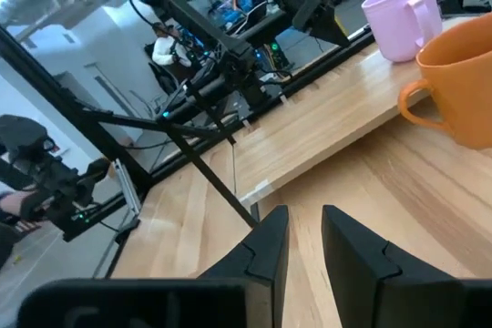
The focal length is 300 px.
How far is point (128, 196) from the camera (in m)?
0.695
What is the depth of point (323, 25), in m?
0.529
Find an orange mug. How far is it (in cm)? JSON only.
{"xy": [485, 77], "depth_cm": 23.2}
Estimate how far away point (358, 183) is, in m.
0.334
